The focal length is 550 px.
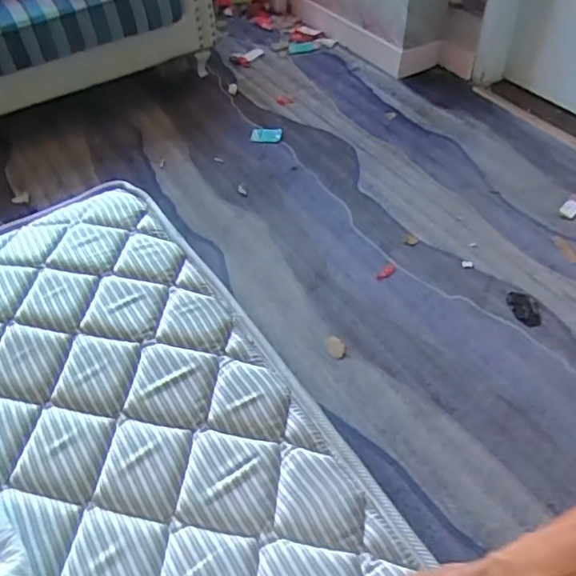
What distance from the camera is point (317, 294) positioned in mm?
1499

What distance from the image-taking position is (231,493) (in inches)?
23.93

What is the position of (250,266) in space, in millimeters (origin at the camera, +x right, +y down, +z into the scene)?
(-108, -60, 1566)

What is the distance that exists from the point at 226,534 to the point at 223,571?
41 millimetres

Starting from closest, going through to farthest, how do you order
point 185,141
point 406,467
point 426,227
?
1. point 406,467
2. point 426,227
3. point 185,141

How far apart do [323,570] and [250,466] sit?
0.13m

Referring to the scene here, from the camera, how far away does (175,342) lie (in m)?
0.75

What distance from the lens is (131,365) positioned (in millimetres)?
721

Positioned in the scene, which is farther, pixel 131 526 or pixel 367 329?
pixel 367 329

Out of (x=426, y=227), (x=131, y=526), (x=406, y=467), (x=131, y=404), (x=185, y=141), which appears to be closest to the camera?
(x=131, y=526)

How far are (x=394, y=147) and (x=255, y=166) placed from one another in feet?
1.68

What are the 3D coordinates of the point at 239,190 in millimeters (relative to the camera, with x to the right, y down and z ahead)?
(-154, -310, 1757)

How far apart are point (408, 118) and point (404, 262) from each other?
0.74 metres

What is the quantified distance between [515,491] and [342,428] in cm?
37.8

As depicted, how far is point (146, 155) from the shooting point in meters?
1.84

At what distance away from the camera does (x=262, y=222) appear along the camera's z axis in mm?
1678

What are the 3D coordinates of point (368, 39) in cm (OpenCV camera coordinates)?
(32.2, -99.5, 221.0)

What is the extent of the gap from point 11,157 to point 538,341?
1.70 metres

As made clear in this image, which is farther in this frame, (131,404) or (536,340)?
(536,340)

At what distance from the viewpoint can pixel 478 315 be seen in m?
1.47

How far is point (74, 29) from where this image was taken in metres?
1.75

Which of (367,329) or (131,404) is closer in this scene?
(131,404)

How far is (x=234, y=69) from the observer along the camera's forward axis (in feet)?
7.23
